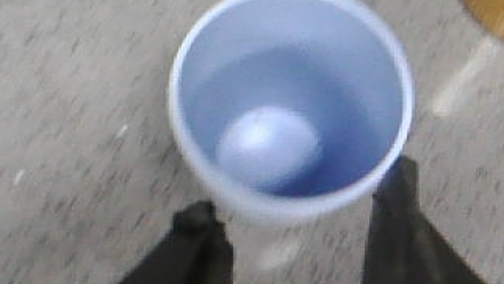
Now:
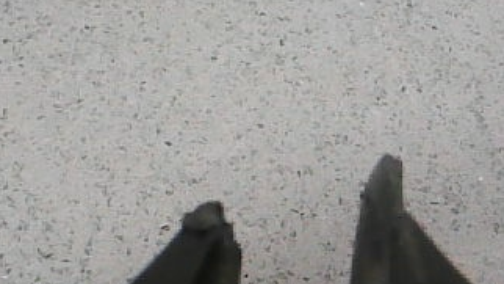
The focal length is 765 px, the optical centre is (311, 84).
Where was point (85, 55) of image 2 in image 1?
out of view
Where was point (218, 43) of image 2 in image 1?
out of view
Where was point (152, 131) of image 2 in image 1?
out of view
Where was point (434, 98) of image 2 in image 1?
out of view
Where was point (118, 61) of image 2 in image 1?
out of view
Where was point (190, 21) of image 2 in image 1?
out of view
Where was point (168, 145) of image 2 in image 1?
out of view
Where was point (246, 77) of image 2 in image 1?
out of view
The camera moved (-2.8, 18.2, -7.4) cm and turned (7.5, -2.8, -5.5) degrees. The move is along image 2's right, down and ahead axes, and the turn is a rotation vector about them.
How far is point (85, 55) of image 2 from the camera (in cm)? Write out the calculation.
Same point in image 1: out of view, so can't triangulate
Estimated depth ~ 35.4 cm
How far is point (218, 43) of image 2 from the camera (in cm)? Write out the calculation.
Same point in image 1: out of view, so can't triangulate
Estimated depth ~ 36.5 cm
